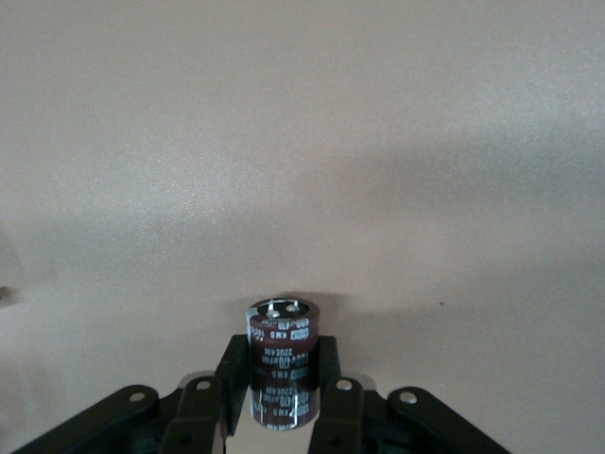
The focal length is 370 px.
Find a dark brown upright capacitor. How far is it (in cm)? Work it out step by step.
Pixel: (281, 335)
Edge pixels: (283, 298), (283, 429)
Apparent span = 429 - 298 = 131 px
Physical span ≈ 5.1 cm
Distance = focal length · physical span / apparent span = 370 · 5.1 / 131 = 14.4 cm
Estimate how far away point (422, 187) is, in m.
0.161
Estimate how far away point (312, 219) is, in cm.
16.9
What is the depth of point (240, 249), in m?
0.175
